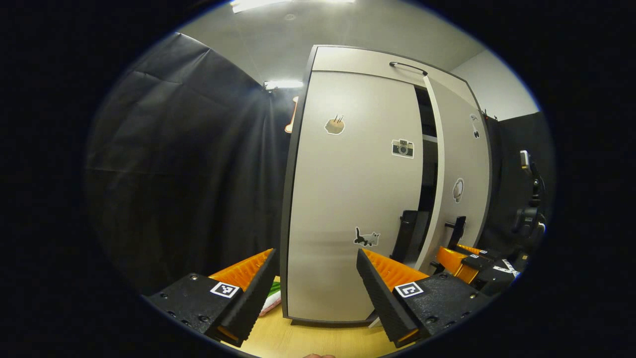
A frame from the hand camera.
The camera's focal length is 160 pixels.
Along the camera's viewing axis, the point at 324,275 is 28 cm out.
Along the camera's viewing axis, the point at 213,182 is 55 cm out.
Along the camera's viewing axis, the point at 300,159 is 28 cm out.
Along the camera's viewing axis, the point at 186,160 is 43 cm out.
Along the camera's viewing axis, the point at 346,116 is 27 cm out.
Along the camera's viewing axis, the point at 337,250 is 27 cm out.
